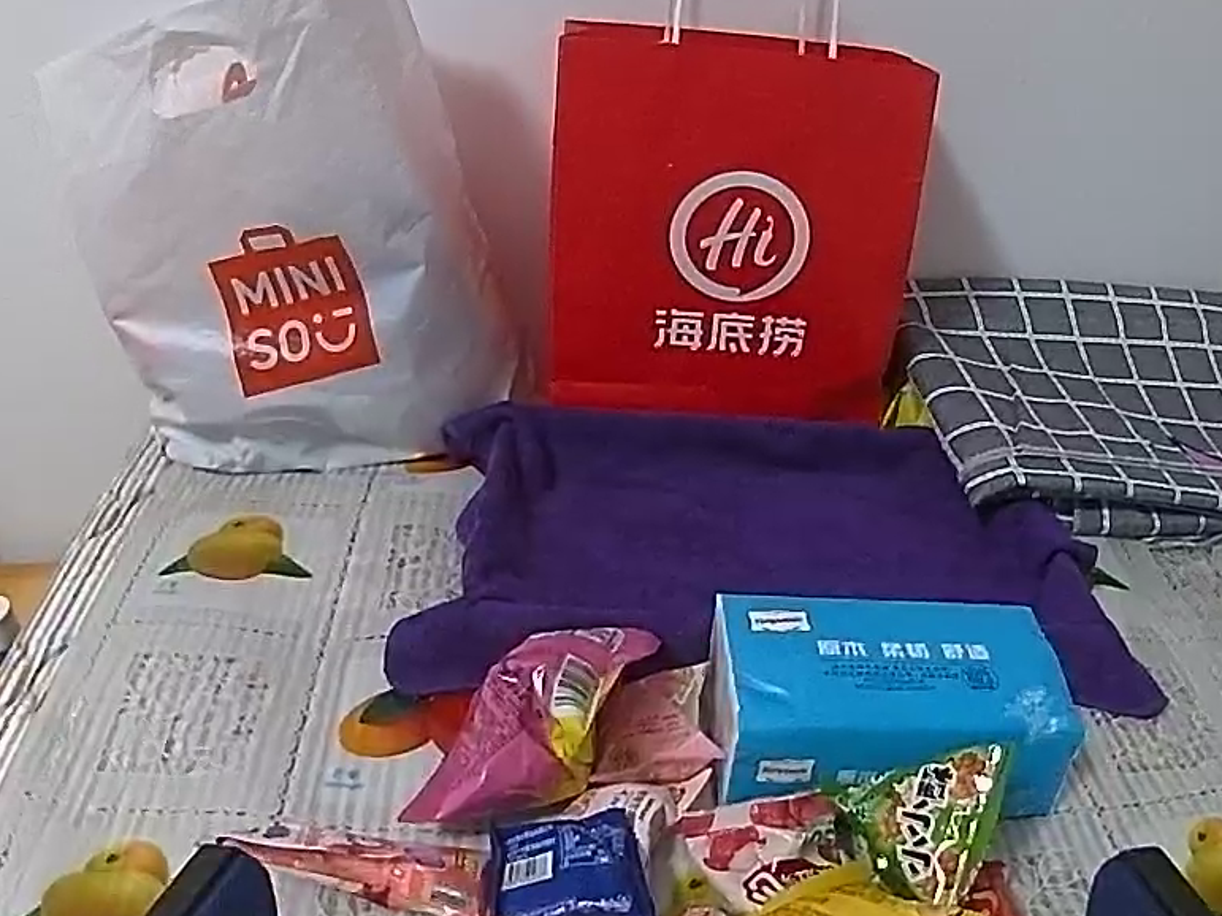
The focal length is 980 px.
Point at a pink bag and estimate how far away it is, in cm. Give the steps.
Position in the image: (536, 721)
Endpoints: (475, 830), (593, 630)
Apparent size = sqrt((593 - 475)^2 + (830 - 630)^2) = 232 px
Real size: about 9.6 cm
Distance = focal length * real size / apparent size = 980 * 9.6 / 232 = 40.6 cm
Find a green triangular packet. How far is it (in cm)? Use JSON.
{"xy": [932, 816], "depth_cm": 34.8}
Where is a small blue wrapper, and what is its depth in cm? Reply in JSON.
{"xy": [576, 872], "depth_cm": 34.7}
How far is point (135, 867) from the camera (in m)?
0.34
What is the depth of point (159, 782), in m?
0.38
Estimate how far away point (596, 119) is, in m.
0.51
